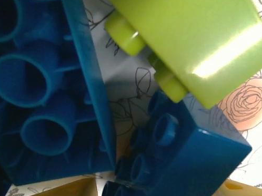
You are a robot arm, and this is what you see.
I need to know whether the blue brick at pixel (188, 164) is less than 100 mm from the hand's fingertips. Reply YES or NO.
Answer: YES
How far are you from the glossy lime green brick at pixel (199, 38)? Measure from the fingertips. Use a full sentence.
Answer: Measured from the fingertips, the glossy lime green brick at pixel (199, 38) is 74 mm away.
